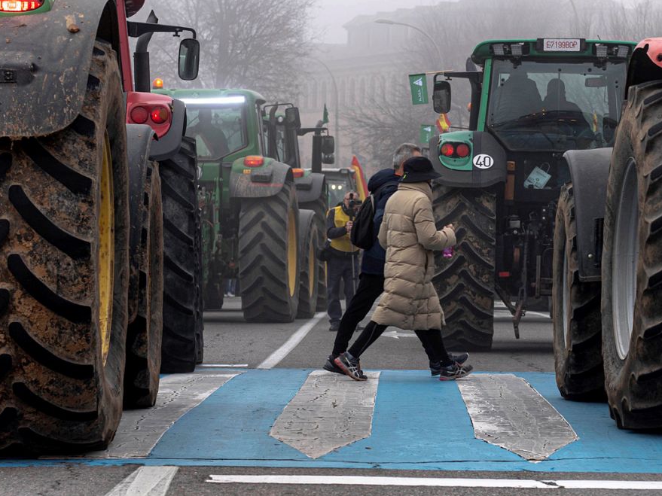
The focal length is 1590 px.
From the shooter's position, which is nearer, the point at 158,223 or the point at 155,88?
the point at 158,223

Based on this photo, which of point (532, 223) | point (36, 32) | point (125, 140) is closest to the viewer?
point (36, 32)

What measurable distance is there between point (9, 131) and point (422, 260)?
19.0 feet

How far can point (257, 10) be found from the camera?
62385mm

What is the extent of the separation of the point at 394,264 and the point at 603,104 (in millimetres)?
4155

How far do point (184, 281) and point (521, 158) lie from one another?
459 centimetres

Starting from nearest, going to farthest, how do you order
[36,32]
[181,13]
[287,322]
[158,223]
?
[36,32]
[158,223]
[287,322]
[181,13]

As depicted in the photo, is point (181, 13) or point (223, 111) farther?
point (181, 13)

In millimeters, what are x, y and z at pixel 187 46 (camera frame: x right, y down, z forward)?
(-1194, -1675, 13167)

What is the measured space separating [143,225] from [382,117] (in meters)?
59.6

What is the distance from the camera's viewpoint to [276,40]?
62.2 metres

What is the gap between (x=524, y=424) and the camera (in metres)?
7.98

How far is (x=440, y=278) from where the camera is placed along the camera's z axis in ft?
44.3

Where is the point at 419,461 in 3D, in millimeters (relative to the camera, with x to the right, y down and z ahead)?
(371, 893, 6653)

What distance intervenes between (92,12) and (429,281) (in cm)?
548

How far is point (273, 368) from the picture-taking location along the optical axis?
1187 centimetres

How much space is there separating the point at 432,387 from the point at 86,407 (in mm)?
4273

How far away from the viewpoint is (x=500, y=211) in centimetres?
1414

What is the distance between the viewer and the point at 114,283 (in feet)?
24.0

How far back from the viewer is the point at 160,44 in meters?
62.2

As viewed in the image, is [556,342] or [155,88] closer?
[556,342]

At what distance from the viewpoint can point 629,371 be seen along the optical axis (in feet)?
24.3

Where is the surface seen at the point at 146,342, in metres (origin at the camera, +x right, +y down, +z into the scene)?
(-0.96, 0.49, 8.25)
